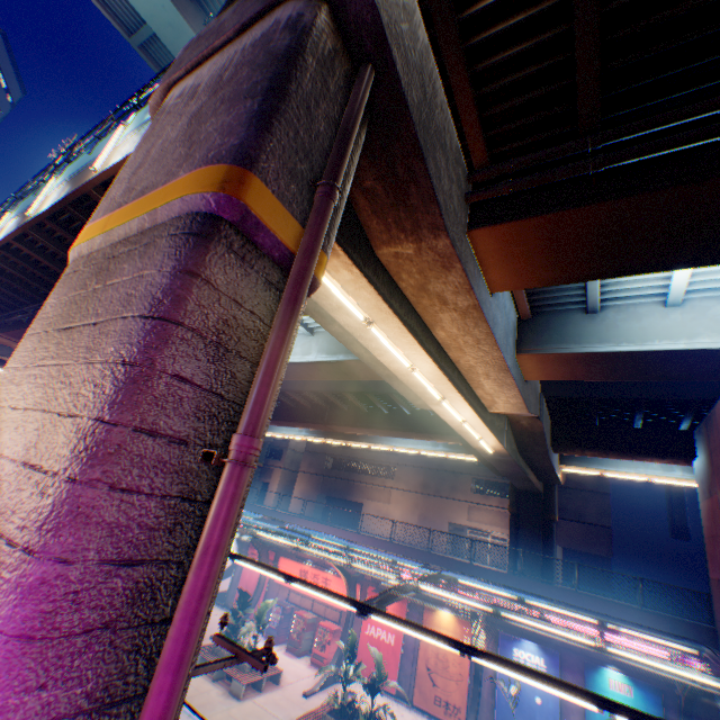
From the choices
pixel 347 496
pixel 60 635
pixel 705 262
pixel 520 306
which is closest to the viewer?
pixel 60 635

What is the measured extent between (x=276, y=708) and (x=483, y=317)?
18.9 metres

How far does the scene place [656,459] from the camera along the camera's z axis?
59.1 ft

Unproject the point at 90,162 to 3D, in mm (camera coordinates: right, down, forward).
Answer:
(-8373, -6136, 11188)

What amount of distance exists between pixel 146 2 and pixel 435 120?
21.9 m

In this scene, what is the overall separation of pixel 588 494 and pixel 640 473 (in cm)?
1627

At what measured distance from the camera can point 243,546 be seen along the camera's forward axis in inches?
1088

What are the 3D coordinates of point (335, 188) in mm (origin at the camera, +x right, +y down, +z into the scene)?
(-254, -1799, 3775)

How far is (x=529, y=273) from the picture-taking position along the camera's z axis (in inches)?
300

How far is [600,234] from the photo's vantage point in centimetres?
632

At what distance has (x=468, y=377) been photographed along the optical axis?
11.2 meters

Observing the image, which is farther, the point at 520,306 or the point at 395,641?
the point at 395,641

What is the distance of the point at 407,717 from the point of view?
17.3m

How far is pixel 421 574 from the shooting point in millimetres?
11570

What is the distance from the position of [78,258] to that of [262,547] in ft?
80.3

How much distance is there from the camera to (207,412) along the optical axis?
2.85m

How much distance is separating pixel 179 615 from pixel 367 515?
46799mm

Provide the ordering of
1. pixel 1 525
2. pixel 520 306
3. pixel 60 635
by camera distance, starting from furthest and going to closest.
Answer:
pixel 520 306 → pixel 1 525 → pixel 60 635

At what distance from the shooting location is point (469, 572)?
19.5m

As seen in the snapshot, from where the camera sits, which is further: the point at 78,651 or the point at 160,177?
the point at 160,177

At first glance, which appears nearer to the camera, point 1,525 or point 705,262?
point 1,525

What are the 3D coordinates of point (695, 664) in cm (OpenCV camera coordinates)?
(1076, 975, 1153)

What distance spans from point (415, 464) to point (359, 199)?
4280cm
